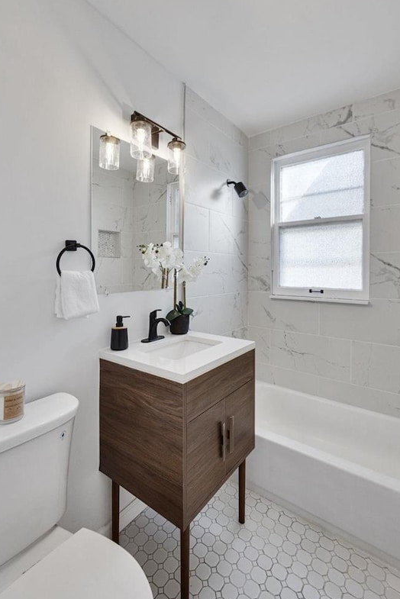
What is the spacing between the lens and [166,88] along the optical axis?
63.7 inches

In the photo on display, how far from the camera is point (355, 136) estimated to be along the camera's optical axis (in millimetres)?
1981

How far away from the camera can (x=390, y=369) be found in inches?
79.6

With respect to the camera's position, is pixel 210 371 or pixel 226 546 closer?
pixel 210 371

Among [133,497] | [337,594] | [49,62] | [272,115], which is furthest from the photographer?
[272,115]

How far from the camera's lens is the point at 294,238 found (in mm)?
2382

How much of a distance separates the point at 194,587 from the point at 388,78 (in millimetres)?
2903

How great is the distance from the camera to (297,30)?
4.44ft

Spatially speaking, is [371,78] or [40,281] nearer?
[40,281]

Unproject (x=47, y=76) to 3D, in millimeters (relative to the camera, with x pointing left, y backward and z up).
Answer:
(605, -1066, 888)

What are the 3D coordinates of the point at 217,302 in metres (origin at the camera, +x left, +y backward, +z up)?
(-0.14, -2.23, -0.01)

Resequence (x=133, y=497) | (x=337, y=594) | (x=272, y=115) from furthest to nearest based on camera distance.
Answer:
(x=272, y=115) → (x=133, y=497) → (x=337, y=594)

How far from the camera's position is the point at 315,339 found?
230cm

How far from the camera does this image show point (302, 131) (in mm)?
2203

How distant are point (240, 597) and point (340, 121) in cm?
277

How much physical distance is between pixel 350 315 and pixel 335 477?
1059 millimetres

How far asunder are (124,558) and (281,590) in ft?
2.71

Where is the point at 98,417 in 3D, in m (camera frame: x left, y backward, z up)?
(0.47, -1.40, -0.54)

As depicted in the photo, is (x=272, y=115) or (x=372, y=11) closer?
(x=372, y=11)

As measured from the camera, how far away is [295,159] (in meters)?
2.31

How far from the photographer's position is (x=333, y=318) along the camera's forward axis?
2207 mm

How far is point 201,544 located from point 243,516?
0.83 ft

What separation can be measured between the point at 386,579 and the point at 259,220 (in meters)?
2.24
